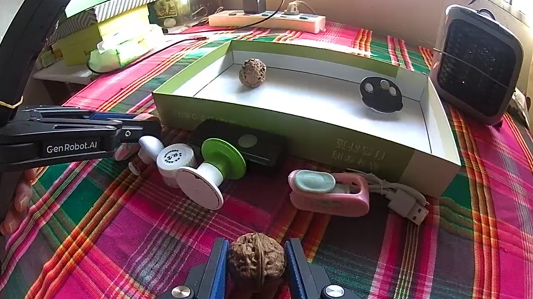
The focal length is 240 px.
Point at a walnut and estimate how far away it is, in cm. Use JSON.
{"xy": [256, 258], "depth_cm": 10.5}
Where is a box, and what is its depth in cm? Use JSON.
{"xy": [307, 100], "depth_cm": 22.2}
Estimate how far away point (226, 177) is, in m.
0.154
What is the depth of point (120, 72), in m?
0.335
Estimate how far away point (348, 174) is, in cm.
13.4
